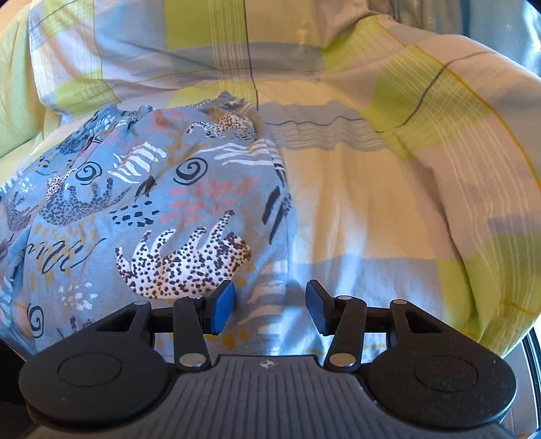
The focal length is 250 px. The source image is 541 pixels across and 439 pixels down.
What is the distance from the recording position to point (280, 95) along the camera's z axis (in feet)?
1.314

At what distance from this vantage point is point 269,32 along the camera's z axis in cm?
43.2

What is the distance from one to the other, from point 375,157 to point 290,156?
0.317 ft

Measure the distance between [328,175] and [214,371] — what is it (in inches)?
8.50

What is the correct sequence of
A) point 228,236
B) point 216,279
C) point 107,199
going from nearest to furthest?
1. point 216,279
2. point 228,236
3. point 107,199

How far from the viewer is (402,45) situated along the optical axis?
264 millimetres

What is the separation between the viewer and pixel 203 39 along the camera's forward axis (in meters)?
0.422

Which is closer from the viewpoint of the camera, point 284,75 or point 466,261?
point 466,261

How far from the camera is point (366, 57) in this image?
0.338 metres

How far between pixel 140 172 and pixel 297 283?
0.208 m

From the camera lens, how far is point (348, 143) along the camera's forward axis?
275mm

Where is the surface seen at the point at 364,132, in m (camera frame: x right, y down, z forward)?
(0.122, -0.127, 0.290)

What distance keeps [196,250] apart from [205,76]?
490mm

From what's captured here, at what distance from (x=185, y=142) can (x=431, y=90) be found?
304 millimetres

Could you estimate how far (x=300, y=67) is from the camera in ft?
1.613

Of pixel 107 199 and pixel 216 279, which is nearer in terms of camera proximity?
pixel 216 279

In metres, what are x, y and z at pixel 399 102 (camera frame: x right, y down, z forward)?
(0.178, -0.176, 0.280)

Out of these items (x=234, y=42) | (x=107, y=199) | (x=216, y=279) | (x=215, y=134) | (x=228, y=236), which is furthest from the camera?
(x=234, y=42)

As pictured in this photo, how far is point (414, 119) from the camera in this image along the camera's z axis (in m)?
0.265

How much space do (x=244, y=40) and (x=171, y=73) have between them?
0.592 feet

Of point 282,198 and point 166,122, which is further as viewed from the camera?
point 166,122

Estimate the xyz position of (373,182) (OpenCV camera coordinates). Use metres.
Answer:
(0.102, -0.048, 0.229)

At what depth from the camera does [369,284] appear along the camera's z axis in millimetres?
170
